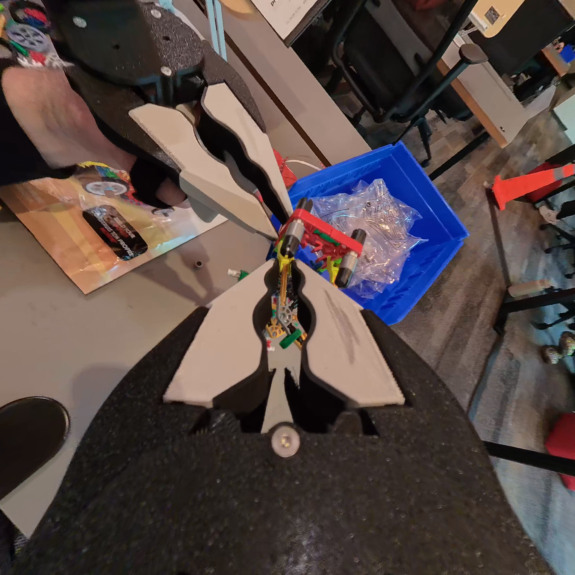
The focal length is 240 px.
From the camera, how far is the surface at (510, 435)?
1508 millimetres
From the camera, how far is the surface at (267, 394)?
296 millimetres
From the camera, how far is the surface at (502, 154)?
3217 millimetres
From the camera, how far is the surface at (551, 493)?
1488 millimetres
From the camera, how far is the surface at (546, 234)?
2912 millimetres
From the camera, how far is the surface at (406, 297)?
338 millimetres
